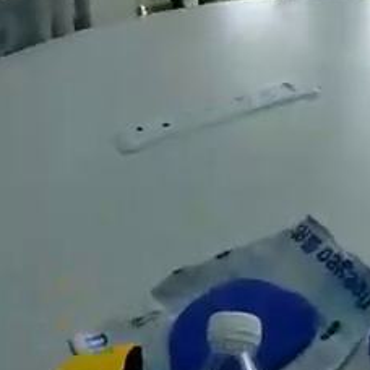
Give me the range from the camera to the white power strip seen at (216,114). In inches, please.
17.4 inches

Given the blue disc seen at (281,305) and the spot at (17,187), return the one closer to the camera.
the blue disc seen at (281,305)

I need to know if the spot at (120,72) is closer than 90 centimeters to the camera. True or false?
true

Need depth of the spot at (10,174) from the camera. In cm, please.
39.4 centimeters

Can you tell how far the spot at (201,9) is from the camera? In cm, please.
87.8 centimeters

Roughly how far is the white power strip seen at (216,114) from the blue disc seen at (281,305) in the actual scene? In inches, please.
11.1 inches

